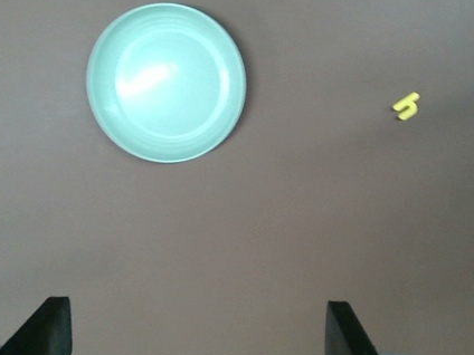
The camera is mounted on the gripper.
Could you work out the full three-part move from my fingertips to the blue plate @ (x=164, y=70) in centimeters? Left: 7.1 cm, up: 14.1 cm, forward: 41.2 cm
